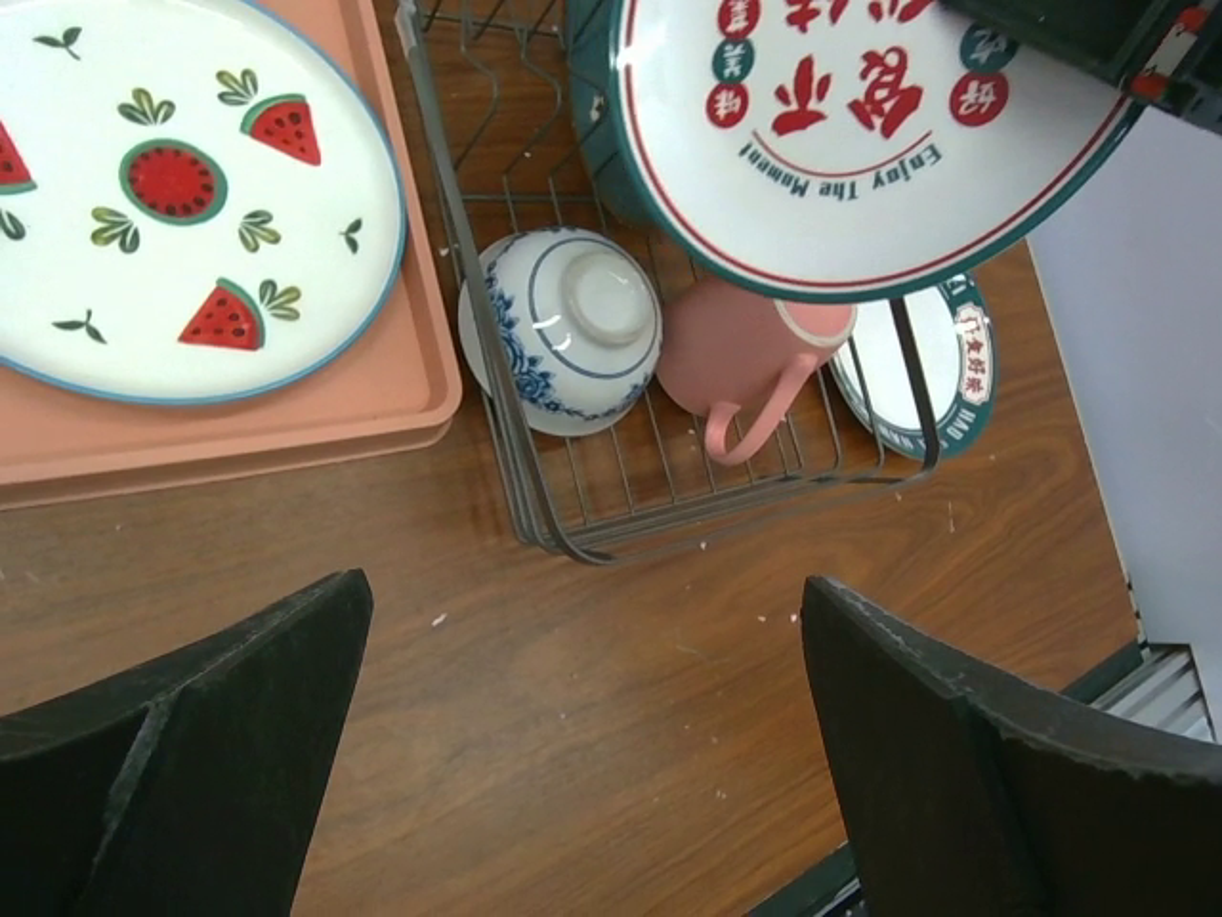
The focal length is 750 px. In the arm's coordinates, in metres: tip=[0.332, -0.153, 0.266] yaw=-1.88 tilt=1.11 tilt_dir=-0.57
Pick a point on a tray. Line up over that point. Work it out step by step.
Tray: pixel (388, 396)
Where the gripper would land: (362, 608)
Gap right in the image ≈ 0.002 m
Gap up in the image ≈ 0.105 m
Image right, in the arm's axes = (cos(yaw), sin(yaw)) = (cos(-1.88), sin(-1.88)) = (-0.304, -0.953)
Image up, in the arm's axes = (-sin(yaw), cos(yaw)) = (0.953, -0.304)
Move = gap right * image right + gap up * image up = 0.002 * (-0.304, -0.953) + 0.105 * (0.953, -0.304) = (0.099, -0.034) m
New position = tip + move = (0.332, -0.153) + (0.099, -0.034) = (0.431, -0.187) m
Length of the move = sqrt(0.099^2 + (-0.034)^2) = 0.105 m
Lined up already (within 0.02 m)? 0.105 >= 0.02, so no
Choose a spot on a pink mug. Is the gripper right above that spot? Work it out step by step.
Pink mug: pixel (739, 348)
Where the gripper would land: (362, 608)
Gap right in the image ≈ 0.169 m
Gap up in the image ≈ 0.137 m
Image right, in the arm's axes = (cos(yaw), sin(yaw)) = (cos(-1.88), sin(-1.88)) = (-0.304, -0.953)
Image up, in the arm's axes = (-sin(yaw), cos(yaw)) = (0.953, -0.304)
Move = gap right * image right + gap up * image up = 0.169 * (-0.304, -0.953) + 0.137 * (0.953, -0.304) = (0.079, -0.203) m
New position = tip + move = (0.332, -0.153) + (0.079, -0.203) = (0.411, -0.356) m
Length of the move = sqrt(0.079^2 + (-0.203)^2) = 0.218 m
Lined up (within 0.02 m)? 0.218 >= 0.02, so no
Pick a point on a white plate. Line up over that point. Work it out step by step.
White plate: pixel (837, 151)
Where the gripper would land: (362, 608)
Gap right in the image ≈ 0.124 m
Gap up in the image ≈ 0.167 m
Image right, in the arm's axes = (cos(yaw), sin(yaw)) = (cos(-1.88), sin(-1.88)) = (-0.304, -0.953)
Image up, in the arm's axes = (-sin(yaw), cos(yaw)) = (0.953, -0.304)
Move = gap right * image right + gap up * image up = 0.124 * (-0.304, -0.953) + 0.167 * (0.953, -0.304) = (0.121, -0.169) m
New position = tip + move = (0.332, -0.153) + (0.121, -0.169) = (0.453, -0.322) m
Length of the move = sqrt(0.121^2 + (-0.169)^2) = 0.208 m
Lined up already (within 0.02 m)? 0.208 >= 0.02, so no
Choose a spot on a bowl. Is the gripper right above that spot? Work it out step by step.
Bowl: pixel (575, 304)
Where the gripper would land: (362, 608)
Gap right in the image ≈ 0.076 m
Gap up in the image ≈ 0.145 m
Image right, in the arm's axes = (cos(yaw), sin(yaw)) = (cos(-1.88), sin(-1.88)) = (-0.304, -0.953)
Image up, in the arm's axes = (-sin(yaw), cos(yaw)) = (0.953, -0.304)
Move = gap right * image right + gap up * image up = 0.076 * (-0.304, -0.953) + 0.145 * (0.953, -0.304) = (0.115, -0.117) m
New position = tip + move = (0.332, -0.153) + (0.115, -0.117) = (0.447, -0.270) m
Length of the move = sqrt(0.115^2 + (-0.117)^2) = 0.164 m
Lined up (within 0.02 m)? 0.164 >= 0.02, so no
